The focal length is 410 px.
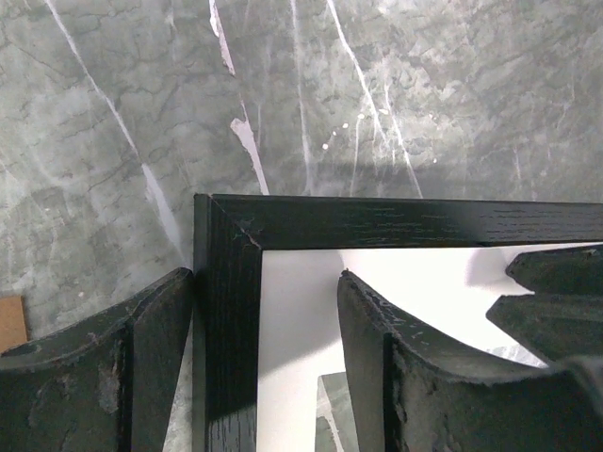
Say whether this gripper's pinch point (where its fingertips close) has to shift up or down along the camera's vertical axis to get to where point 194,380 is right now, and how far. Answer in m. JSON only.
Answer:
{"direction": "down", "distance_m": 0.039}

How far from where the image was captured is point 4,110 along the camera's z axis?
12.2cm

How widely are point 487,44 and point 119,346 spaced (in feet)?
0.693

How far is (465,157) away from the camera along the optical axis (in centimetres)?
20.4

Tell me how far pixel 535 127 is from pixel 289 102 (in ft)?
0.467

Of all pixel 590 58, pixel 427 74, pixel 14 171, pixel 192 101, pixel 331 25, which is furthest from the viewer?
pixel 590 58

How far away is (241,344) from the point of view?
135 mm

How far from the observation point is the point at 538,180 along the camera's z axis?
226 mm

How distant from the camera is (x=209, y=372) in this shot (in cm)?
13.2

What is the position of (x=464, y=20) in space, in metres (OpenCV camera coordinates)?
(0.077, -0.098, 0.197)

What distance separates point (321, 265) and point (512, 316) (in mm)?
72

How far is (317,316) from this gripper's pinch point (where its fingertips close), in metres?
0.026

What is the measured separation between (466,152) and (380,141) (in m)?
0.051

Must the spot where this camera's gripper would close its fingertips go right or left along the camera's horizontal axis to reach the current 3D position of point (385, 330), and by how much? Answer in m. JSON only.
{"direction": "right", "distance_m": 0.032}

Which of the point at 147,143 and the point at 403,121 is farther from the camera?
the point at 403,121

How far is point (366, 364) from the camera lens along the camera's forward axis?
9.9cm

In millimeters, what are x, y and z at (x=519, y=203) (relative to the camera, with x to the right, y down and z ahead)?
(97, -10, 186)

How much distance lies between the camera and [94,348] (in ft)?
0.243

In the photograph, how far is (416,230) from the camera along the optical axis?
6.38 inches

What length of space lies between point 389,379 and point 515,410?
37 millimetres

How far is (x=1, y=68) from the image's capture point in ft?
0.398

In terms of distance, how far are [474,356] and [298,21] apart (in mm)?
140

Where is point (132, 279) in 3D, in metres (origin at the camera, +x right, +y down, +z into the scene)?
(-0.061, 0.019, 0.143)

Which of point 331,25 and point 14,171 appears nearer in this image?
point 14,171

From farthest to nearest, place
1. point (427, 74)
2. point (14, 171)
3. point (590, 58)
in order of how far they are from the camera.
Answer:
point (590, 58), point (427, 74), point (14, 171)

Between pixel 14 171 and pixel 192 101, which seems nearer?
pixel 14 171

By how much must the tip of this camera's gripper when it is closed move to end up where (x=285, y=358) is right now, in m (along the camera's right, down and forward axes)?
(0.008, 0.030, 0.000)
